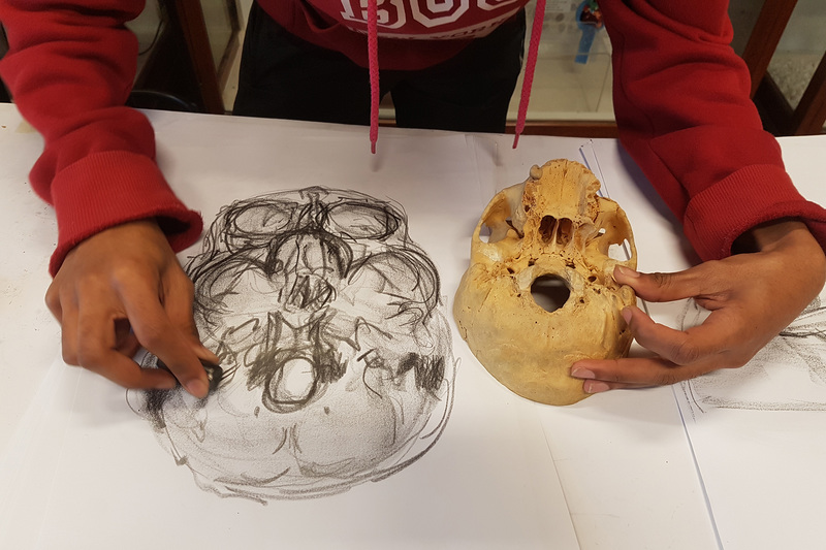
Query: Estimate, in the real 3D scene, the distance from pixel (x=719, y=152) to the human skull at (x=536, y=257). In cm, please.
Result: Somewhere around 18.1 cm.
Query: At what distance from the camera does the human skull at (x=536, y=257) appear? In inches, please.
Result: Around 20.3 in.
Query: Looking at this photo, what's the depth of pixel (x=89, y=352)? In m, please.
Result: That's 0.455 m.
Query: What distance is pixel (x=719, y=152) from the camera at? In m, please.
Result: Close to 0.557 m.
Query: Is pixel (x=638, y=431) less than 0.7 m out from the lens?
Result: yes
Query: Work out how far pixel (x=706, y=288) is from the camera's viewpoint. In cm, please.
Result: Somewhere near 49.4 cm.
